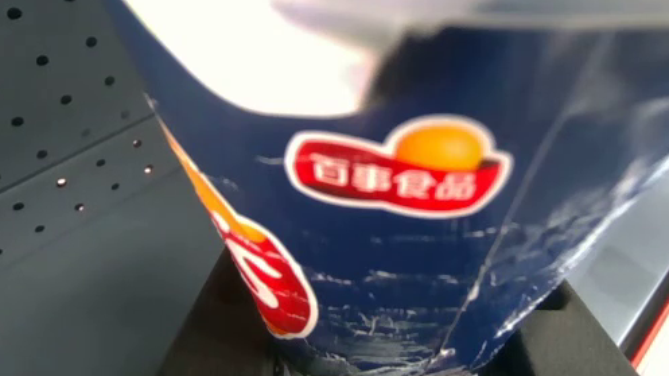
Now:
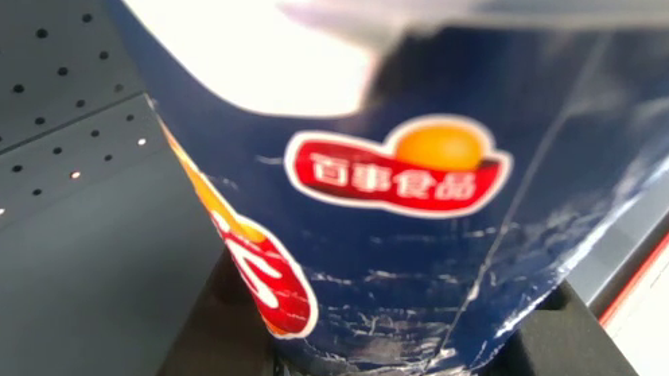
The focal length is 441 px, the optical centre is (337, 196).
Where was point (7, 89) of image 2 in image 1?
[5, 123]
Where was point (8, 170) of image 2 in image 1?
[9, 208]
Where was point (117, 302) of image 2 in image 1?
[132, 345]
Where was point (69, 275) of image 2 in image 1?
[78, 318]
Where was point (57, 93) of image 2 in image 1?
[59, 124]
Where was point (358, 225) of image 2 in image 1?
on the gripper
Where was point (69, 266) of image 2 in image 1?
[78, 307]
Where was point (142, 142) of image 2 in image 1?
[148, 170]
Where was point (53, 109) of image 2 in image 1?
[55, 141]
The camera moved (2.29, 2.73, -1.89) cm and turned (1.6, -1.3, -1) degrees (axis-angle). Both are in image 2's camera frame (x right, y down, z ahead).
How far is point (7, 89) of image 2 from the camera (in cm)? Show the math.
In image 1: (5, 123)
Lens distortion: small
Without the rotation = (5, 123) rotated by (-1.6, 1.3, 1) degrees = (23, 131)
Shift in y = 131 - 89 = 42 px
Pixels from centre = 131 - 196 = -65 px
Depth = (focal length × move down - pixels from centre × move ahead) / shift = (441 × 2.73 - (-65) × (-1.89)) / 42 = (1203.93 - 122.85) / 42 = 1081.08 / 42 = 25.7 cm
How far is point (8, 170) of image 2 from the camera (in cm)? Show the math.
In image 1: (9, 208)
Lens distortion: small
Without the rotation = (9, 208) rotated by (-1.6, 1.3, 1) degrees = (24, 214)
Shift in y = 214 - 170 = 44 px
Pixels from centre = 214 - 196 = 18 px
Depth = (focal length × move down - pixels from centre × move ahead) / shift = (441 × 2.73 - 18 × (-1.89)) / 44 = (1203.93 - (-34.02)) / 44 = 1237.95 / 44 = 28.1 cm
